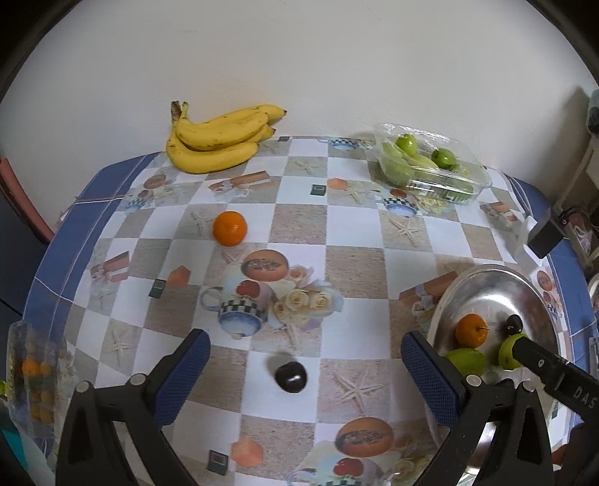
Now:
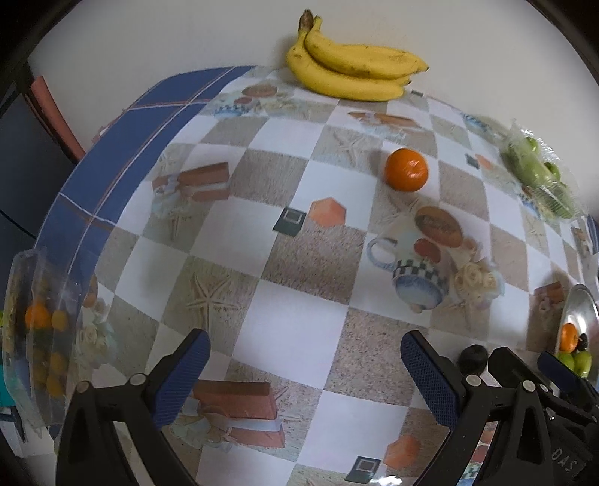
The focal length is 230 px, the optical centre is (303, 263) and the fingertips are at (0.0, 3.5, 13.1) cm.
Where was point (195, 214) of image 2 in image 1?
[112, 291]
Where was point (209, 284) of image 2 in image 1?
[119, 334]
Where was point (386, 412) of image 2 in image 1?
[224, 416]
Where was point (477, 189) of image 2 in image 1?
[315, 217]
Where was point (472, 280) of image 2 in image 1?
[295, 304]
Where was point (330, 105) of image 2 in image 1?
[199, 183]
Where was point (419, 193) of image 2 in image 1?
[247, 243]
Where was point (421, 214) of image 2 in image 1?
[248, 259]
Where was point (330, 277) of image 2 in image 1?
[178, 322]
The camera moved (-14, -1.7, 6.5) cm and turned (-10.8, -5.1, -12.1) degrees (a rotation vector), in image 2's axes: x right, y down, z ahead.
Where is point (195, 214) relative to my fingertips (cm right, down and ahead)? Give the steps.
Same point in image 1: (112, 291)
Lens distortion: too large to triangulate
Estimated depth: about 18.7 cm
Right of the camera: about -9.7 cm
Down from the camera: about -4.4 cm
Offset = (right, down, depth) - fingertips = (-9.7, -4.4, 18.7) - (0.0, 3.5, 13.1) = (-9.7, -7.9, 5.6) cm
Would the fingertips close on that exact spot? no
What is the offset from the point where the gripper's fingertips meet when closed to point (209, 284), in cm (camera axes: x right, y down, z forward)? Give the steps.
Same point in image 1: (119, 334)
Lens distortion: too large to triangulate
Estimated depth: about 16.5 cm
Right of the camera: about -7.2 cm
Down from the camera: about 1.6 cm
Offset = (right, down, depth) - fingertips = (-7.2, 1.6, 16.5) - (0.0, 3.5, 13.1) = (-7.2, -1.9, 3.4) cm
Would the fingertips close on that exact spot? no
